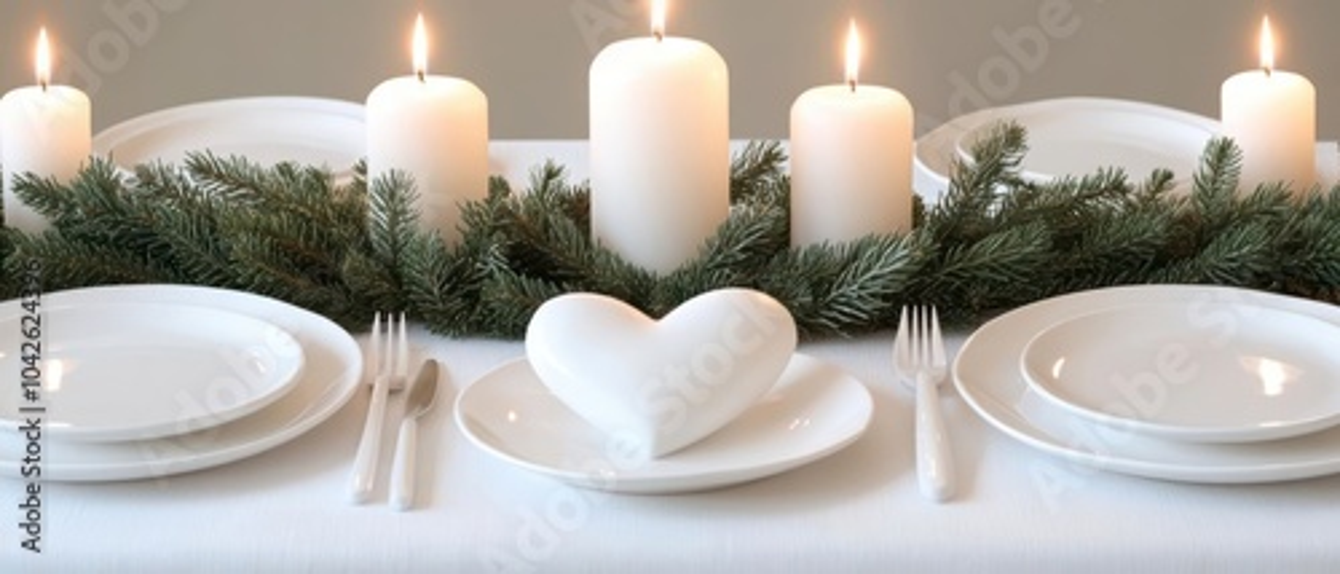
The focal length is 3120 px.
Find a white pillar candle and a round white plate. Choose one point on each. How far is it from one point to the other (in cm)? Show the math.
White pillar candle: at (430, 140), depth ≈ 175.9 cm
Round white plate: at (708, 462), depth ≈ 150.8 cm
Offset across the image ≈ 22.7 cm
Depth offset = 175.9 - 150.8 = 25.1 cm
Straight-line distance = sqrt(offset across the image^2 + depth offset^2) = sqrt(22.7^2 + 25.1^2) = 33.8 cm
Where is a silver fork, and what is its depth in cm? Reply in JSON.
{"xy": [925, 382], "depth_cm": 160.9}
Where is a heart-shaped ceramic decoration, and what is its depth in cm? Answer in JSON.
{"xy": [660, 363], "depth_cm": 151.8}
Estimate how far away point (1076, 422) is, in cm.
154.2
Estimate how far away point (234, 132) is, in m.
2.16
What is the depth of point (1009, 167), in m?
1.85
